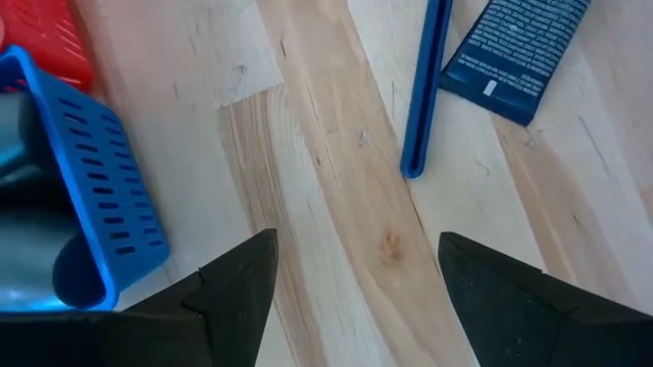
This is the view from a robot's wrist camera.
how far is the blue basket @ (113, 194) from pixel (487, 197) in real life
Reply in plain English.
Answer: The distance is about 17.7 centimeters.
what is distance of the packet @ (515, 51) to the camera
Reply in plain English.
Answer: About 14.6 centimeters.
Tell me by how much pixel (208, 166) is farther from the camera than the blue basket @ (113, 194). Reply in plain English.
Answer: Roughly 3.2 centimeters farther from the camera.
